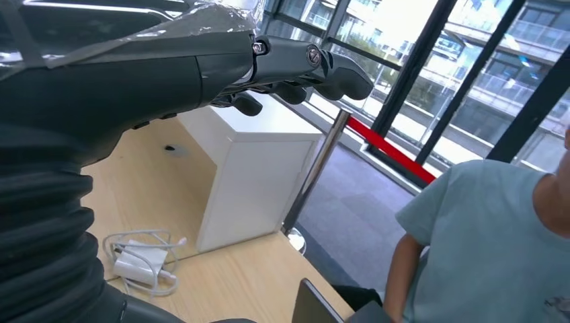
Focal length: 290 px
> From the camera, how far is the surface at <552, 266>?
0.570 m
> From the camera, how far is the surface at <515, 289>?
0.607 m
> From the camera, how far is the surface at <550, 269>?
0.573 m
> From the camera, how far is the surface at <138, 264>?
0.411 m
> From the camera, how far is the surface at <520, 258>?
0.599 m
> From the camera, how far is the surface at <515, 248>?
0.604 m
